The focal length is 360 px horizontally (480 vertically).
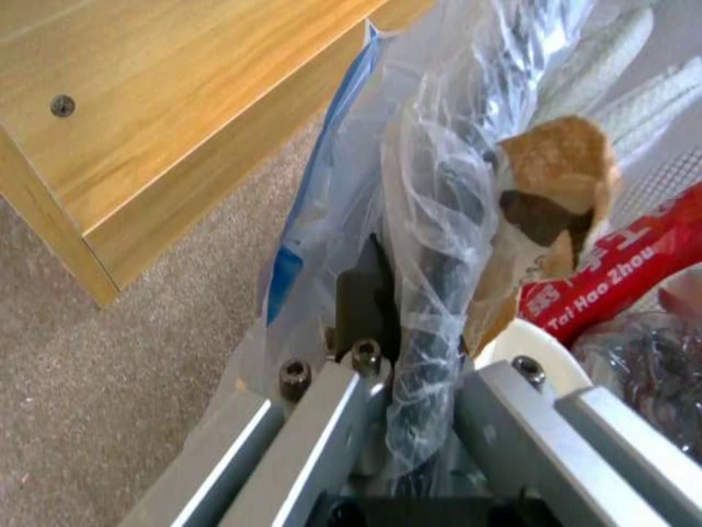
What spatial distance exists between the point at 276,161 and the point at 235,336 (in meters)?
0.153

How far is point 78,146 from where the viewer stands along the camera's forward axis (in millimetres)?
243

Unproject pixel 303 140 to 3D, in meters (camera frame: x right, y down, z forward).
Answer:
(-0.054, -0.109, 0.414)

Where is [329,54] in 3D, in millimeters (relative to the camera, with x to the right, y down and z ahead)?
(-20, -158, 352)

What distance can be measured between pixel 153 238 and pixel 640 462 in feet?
1.061

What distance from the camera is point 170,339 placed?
0.313 meters

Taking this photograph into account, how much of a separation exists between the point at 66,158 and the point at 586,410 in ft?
0.995

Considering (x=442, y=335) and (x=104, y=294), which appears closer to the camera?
(x=442, y=335)

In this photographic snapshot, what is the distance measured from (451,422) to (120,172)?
0.252 meters

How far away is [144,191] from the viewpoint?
25.0 centimetres

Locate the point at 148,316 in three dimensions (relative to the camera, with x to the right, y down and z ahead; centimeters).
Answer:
(-17.7, 3.3, 31.3)

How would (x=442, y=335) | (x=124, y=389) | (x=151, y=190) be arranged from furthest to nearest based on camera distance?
1. (x=124, y=389)
2. (x=151, y=190)
3. (x=442, y=335)

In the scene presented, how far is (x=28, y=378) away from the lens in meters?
0.275

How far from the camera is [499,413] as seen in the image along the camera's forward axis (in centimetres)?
8.3

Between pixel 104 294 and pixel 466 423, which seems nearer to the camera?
pixel 466 423

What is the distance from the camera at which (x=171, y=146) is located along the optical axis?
0.262 meters

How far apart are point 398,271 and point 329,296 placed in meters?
0.045

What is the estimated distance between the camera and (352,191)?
146 millimetres

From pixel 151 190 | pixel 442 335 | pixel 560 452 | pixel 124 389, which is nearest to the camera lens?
pixel 560 452

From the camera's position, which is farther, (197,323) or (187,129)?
(197,323)

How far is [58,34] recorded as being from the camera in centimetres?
26.6

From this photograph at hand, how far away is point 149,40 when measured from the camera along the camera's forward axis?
0.283m
